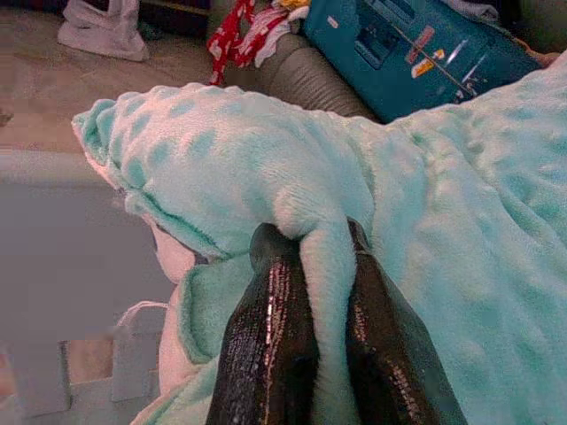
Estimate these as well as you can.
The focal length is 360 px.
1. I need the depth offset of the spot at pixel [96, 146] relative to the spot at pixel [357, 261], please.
Roughly 8.3 cm.
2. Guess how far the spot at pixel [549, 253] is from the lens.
Roughly 11.7 cm.
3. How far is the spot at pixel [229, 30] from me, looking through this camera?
Roughly 118.2 cm.
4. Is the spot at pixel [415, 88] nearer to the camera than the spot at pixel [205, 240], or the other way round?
The spot at pixel [205, 240].
